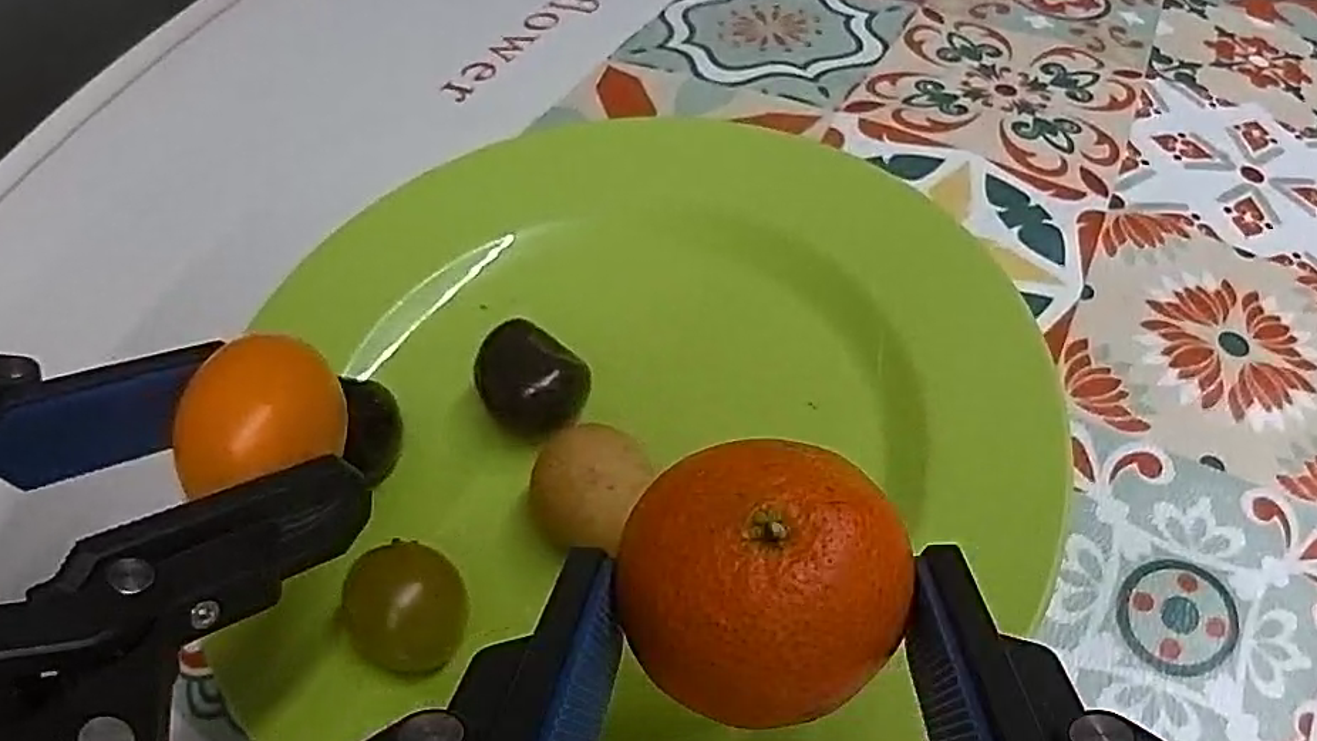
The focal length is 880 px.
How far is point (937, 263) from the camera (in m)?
0.230
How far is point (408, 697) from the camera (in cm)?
16.4
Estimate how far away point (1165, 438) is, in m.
0.215
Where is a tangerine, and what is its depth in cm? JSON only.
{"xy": [767, 585], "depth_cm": 10.2}
